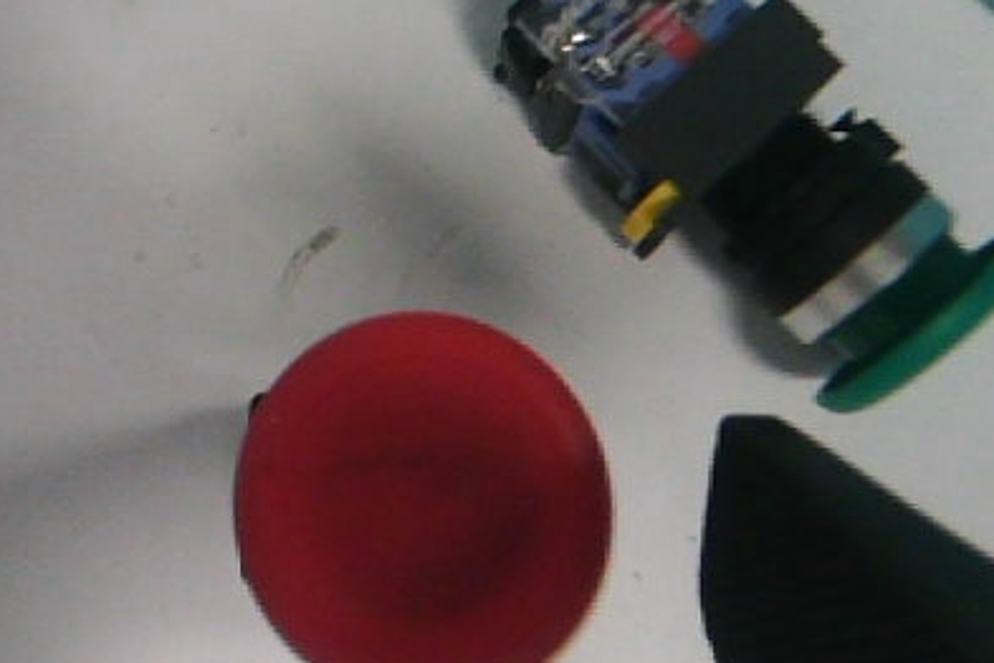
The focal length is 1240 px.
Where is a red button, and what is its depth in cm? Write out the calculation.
Position in the image: (421, 494)
Edge pixels: (236, 509), (610, 509)
Size in the image = 610 - 236 = 374 px
Actual size ≈ 3.9 cm
Distance from the camera = focal length · actual size / size in the image = 1240 · 3.9 / 374 = 12.9 cm
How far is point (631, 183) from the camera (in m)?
0.186
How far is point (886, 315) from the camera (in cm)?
17.2
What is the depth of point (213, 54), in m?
0.213
